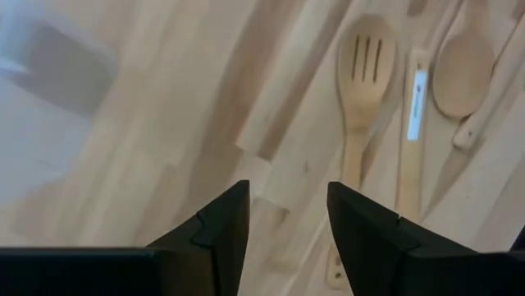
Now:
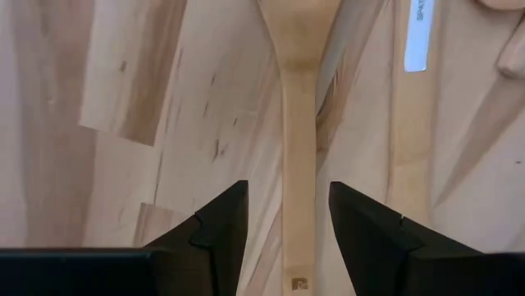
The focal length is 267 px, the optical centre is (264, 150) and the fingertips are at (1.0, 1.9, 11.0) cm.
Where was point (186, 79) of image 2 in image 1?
[297, 129]
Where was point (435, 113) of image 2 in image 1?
[422, 164]
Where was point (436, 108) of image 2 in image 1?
[422, 161]
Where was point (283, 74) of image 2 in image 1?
[348, 133]
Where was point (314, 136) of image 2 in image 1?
[360, 166]
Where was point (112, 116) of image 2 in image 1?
[253, 142]
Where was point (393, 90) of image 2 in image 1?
[401, 149]
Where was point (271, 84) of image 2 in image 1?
[340, 140]
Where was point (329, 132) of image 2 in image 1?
[365, 168]
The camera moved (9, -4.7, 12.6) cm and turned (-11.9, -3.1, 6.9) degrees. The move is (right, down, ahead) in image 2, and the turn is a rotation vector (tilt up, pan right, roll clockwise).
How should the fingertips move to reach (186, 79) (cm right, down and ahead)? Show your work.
In image 1: (297, 129)
Lens distortion: small
Without the rotation = (297, 129) rotated by (11.9, 3.1, -6.9) degrees = (307, 66)
Shift in x = 307 − 186 = 121 px
Pixels from centre = 307 − 264 = 43 px
Depth = (focal length × move right − pixels from centre × move ahead) / shift = (267 × 9 − 43 × 12.6) / 121 = (2403 − 541.8) / 121 = 1861.2 / 121 = 15.4 cm
Right of the camera = (x − centre x) × depth / focal length = (186 − 264) × 15.4 / 267 = -4.5 cm
Down from the camera = (y − centre y) × depth / focal length = (79 − 150) × 15.4 / 267 = -4.1 cm
Offset = (right, down, depth) − fingertips = (-4.5, -4.1, 15.4) − (1.0, 1.9, 11.0) = (-5.5, -6.0, 4.4) cm
Between the fingers? no
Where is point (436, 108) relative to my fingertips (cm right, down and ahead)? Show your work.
In image 1: (422, 161)
Lens distortion: small
Without the rotation = (422, 161) rotated by (11.9, 3.1, -6.9) degrees = (443, 83)
Shift in y = 83 − 108 = -25 px
Pixels from centre = 83 − 150 = -67 px
Depth = (focal length × move down − pixels from centre × move ahead) / shift = (267 × (-4.7) − (-67) × 12.6) / (-25) = (-1254.9 − (-844.2)) / (-25) = -410.7 / (-25) = 16.4 cm
Right of the camera ≈ 10.7 cm
Down from the camera ≈ -2.6 cm
Offset = (right, down, depth) − fingertips = (10.7, -2.6, 16.4) − (1.0, 1.9, 11.0) = (9.7, -4.5, 5.4) cm
Between the fingers? no
